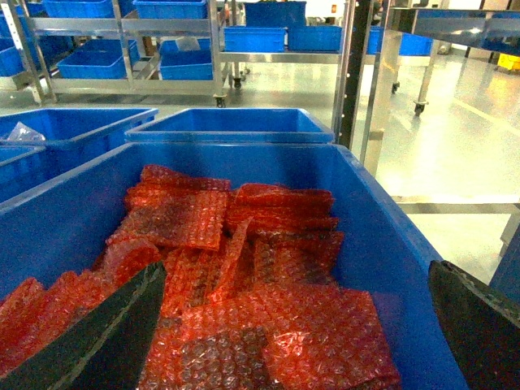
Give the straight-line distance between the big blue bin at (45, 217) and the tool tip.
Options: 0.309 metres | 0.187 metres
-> 0.309 metres
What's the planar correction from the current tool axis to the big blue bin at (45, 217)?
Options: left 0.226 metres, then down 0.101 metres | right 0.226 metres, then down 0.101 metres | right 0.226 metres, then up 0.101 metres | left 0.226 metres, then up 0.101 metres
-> left 0.226 metres, then down 0.101 metres
